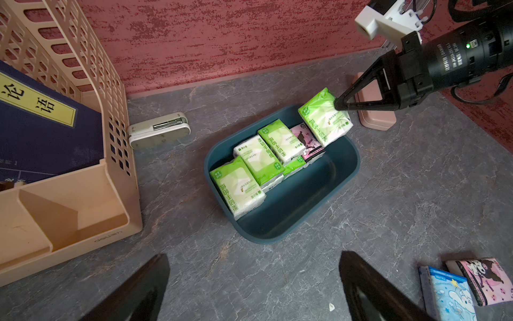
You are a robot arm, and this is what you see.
Prompt: How much approach distance remains between the fingertips and the green packet located at (243,194)?
Response: 14.3cm.

Prompt: How much approach distance remains between the fingertips and the green-and-white packet located at (284,143)?
Response: 22.4cm.

Prompt: L/R offset to the green packet located at (243,194) from the tips?
Response: 1.6cm left.

Prompt: Is the green-and-white packet located at (284,143) left or right of the gripper, and by how much?
Response: 5.0cm right.

